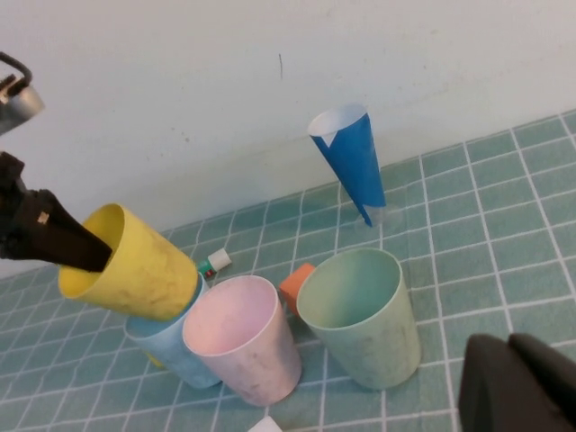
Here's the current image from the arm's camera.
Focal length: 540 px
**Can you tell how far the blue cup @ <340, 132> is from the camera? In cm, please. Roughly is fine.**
About 46 cm

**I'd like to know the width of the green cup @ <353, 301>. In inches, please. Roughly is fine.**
About 3 in

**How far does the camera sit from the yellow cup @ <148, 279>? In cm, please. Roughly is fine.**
About 40 cm

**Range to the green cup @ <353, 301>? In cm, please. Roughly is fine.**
About 42 cm

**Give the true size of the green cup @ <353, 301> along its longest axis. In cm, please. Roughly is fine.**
About 10 cm

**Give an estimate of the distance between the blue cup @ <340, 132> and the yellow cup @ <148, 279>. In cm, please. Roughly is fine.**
About 20 cm

